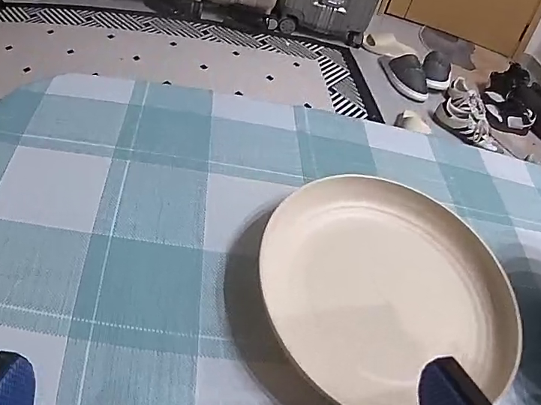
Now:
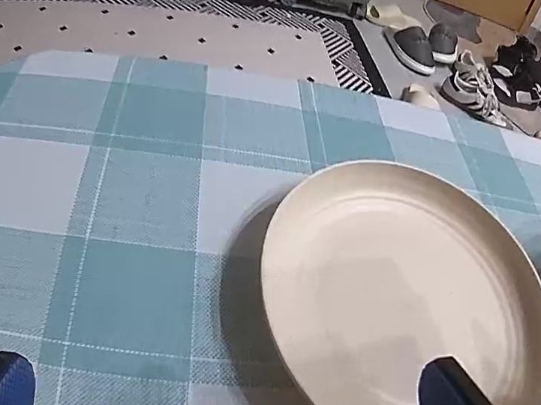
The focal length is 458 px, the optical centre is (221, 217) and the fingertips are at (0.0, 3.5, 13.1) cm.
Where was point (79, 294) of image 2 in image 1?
[103, 281]
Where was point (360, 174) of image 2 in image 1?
[346, 186]
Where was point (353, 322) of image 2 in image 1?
[339, 310]
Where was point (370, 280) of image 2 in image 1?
[354, 275]
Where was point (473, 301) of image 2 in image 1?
[447, 298]
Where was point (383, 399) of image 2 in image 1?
[365, 375]
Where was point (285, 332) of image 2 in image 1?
[281, 317]
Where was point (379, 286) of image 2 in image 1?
[362, 281]
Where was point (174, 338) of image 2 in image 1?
[184, 319]
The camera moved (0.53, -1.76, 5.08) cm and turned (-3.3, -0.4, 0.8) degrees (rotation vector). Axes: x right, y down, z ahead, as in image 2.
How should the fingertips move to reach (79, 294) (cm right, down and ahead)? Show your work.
In image 1: (103, 281)
Lens distortion: small
Without the rotation = (103, 281) rotated by (3.3, 0.4, -0.8) degrees = (108, 256)
Parallax in y = 256 - 294 = -38 px
Pixels from centre = 256 - 217 = 39 px
Depth = (focal length * move down - pixels from centre * move ahead) / parallax = (458 * (-1.76) - 39 * 5.08) / (-38) = (-806.08 - 198.12) / (-38) = -1004.2 / (-38) = 26.4 cm
Right of the camera ~ -8.6 cm
Down from the camera ~ 4.6 cm
From the fingertips = (right, down, depth) - fingertips = (-8.6, 4.6, 26.4) - (0.0, 3.5, 13.1) = (-8.6, 1.1, 13.3) cm
Between the fingers? no
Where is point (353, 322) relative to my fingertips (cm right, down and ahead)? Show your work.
In image 1: (339, 310)
Lens distortion: small
Without the rotation = (339, 310) rotated by (3.3, 0.4, -0.8) degrees = (342, 281)
Parallax in y = 281 - 322 = -41 px
Pixels from centre = 281 - 217 = 64 px
Depth = (focal length * move down - pixels from centre * move ahead) / parallax = (458 * (-1.76) - 64 * 5.08) / (-41) = (-806.08 - 325.12) / (-41) = -1131.2 / (-41) = 27.6 cm
Right of the camera ~ 8.3 cm
Down from the camera ~ 6.7 cm
From the fingertips = (right, down, depth) - fingertips = (8.3, 6.7, 27.6) - (0.0, 3.5, 13.1) = (8.3, 3.2, 14.5) cm
Between the fingers? no
